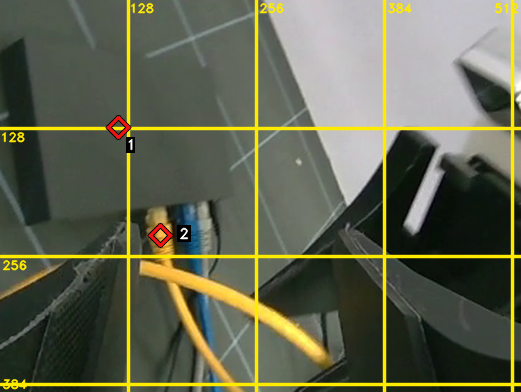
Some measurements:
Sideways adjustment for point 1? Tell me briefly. Should be 2.9in left.
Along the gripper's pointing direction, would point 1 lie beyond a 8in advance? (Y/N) N
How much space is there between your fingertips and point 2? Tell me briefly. Roughly 8.6in.
